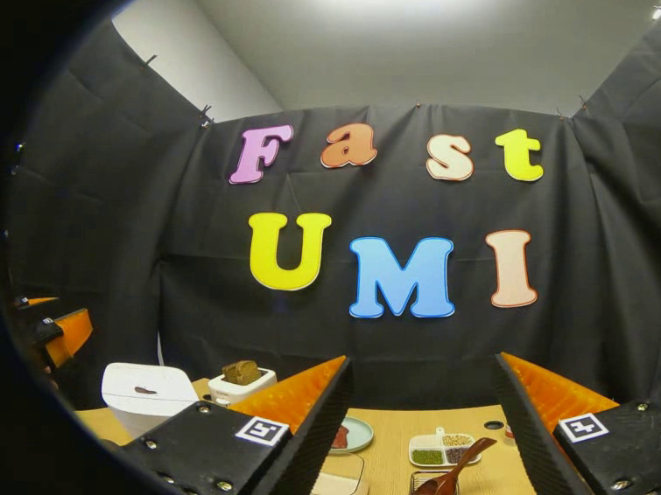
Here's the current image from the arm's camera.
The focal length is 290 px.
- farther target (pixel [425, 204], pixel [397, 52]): Pixel [397, 52].
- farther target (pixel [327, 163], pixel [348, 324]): Pixel [327, 163].
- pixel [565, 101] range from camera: 164.8 centimeters.
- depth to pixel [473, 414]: 62.5 centimeters.
